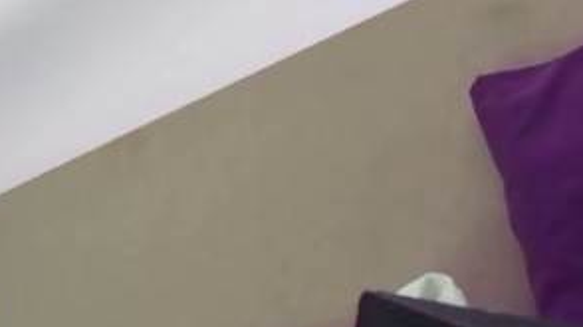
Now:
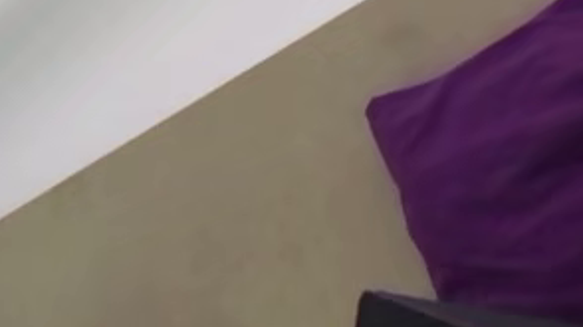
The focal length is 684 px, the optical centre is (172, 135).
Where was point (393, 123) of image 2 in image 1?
[500, 105]
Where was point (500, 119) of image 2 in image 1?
out of view
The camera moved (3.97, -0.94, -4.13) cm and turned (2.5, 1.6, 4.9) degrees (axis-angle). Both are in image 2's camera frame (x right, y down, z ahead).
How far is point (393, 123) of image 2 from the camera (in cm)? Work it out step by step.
Same point in image 1: (500, 105)
Lens distortion: too large to triangulate
Depth by eye ≈ 40.0 cm
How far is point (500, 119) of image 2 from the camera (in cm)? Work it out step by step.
Same point in image 1: out of view, so can't triangulate
Depth by eye ≈ 34.8 cm
